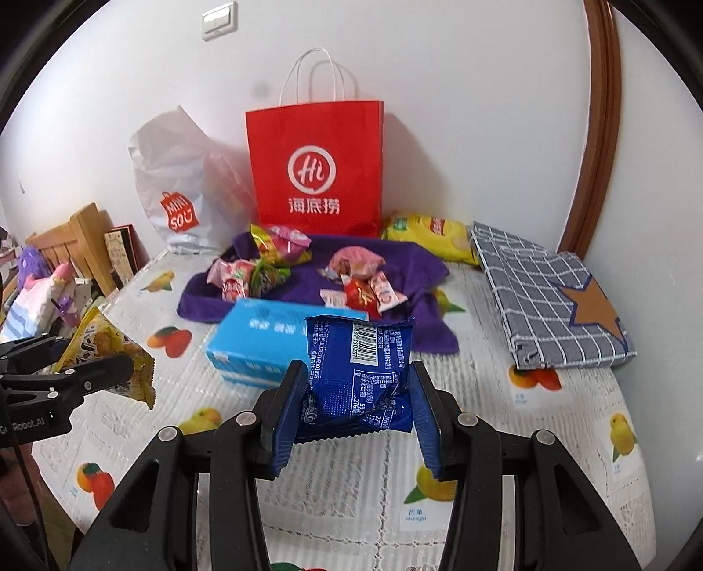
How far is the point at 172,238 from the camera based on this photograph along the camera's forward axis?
48.2 cm

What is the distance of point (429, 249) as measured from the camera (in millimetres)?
466

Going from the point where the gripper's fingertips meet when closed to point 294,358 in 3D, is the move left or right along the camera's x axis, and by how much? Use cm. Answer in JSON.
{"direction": "left", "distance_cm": 5.7}

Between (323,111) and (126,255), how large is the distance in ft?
2.632

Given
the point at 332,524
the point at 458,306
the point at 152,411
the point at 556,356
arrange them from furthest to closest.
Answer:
the point at 458,306 > the point at 556,356 > the point at 152,411 > the point at 332,524

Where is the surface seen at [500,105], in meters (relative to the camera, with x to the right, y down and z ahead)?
(0.272, -0.368, 0.363)

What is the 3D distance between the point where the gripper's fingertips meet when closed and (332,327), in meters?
0.027

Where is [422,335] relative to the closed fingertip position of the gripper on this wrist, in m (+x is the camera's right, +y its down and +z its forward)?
(0.075, 0.006, 0.177)

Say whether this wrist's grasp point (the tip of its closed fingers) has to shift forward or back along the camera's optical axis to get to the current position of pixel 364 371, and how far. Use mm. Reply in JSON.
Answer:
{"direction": "back", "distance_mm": 19}

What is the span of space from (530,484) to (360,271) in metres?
0.346

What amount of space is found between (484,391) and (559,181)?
496 mm

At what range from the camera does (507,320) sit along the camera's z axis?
1.020 ft

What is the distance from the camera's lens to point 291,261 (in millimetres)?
430

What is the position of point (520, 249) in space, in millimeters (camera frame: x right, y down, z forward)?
(334, -102, 478)

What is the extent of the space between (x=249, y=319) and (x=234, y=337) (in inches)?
1.04

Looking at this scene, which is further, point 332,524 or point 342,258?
point 342,258

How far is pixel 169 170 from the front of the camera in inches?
14.22

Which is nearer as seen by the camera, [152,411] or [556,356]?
[152,411]

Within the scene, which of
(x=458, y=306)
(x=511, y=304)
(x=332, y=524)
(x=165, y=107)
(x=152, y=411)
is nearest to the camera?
(x=332, y=524)

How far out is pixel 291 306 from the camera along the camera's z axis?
285mm

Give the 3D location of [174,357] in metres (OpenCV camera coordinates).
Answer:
(-0.242, 0.077, 0.294)

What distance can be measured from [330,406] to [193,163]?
1.608 ft

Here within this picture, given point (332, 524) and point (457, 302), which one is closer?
point (332, 524)

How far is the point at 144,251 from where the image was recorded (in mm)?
716

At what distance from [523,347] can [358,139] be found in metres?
0.370

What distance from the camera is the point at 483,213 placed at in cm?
51.8

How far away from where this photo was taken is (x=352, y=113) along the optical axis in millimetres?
336
